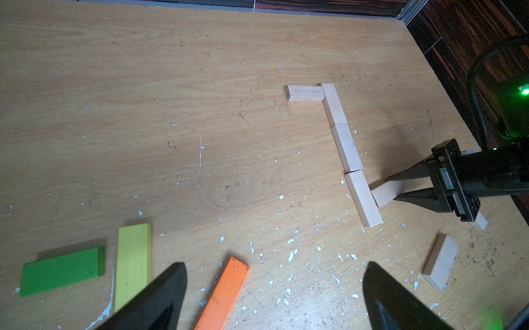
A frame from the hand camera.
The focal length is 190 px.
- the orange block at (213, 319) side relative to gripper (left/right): left
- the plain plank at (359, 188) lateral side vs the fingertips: right
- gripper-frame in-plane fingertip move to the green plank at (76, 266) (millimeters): 204 left, 87 down
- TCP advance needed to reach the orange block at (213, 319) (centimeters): 5.2
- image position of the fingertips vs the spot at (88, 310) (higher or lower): higher
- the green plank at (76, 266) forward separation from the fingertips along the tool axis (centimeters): 6.7
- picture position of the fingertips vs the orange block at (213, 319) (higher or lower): higher
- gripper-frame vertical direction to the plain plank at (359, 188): down
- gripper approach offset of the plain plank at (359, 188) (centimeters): 20.9
